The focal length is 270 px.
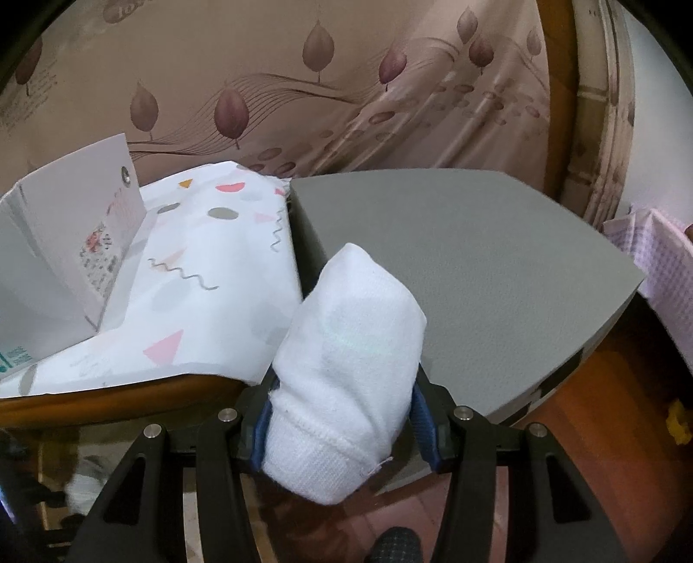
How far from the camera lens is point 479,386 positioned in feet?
0.434

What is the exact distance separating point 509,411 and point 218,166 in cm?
46.2

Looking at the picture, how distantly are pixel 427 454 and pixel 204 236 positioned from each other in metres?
0.210

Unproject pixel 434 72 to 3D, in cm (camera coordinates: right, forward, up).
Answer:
(16.1, 33.7, 39.7)

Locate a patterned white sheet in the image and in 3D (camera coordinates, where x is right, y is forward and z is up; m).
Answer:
[195, 295], at (-0.089, 0.141, -0.001)

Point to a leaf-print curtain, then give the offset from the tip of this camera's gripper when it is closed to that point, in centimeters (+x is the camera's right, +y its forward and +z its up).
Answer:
(347, 87), offset (0.2, 21.7, 37.9)

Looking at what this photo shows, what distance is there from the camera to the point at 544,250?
0.243 m

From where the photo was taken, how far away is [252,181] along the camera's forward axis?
312 mm

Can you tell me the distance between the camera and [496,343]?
0.154m

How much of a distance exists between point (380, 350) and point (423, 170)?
43.4 cm

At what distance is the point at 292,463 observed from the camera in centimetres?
7.0

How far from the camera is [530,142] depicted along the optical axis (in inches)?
18.11

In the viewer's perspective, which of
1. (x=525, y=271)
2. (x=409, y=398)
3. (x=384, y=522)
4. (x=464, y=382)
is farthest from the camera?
(x=384, y=522)

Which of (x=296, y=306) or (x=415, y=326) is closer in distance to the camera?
(x=415, y=326)

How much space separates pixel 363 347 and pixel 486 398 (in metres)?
0.091

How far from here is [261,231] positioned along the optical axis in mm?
231

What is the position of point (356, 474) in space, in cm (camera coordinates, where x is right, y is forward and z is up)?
(0.4, 7.5, -6.0)

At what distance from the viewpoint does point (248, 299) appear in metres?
0.157

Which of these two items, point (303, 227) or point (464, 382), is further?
point (303, 227)

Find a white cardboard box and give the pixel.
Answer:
(65, 243)
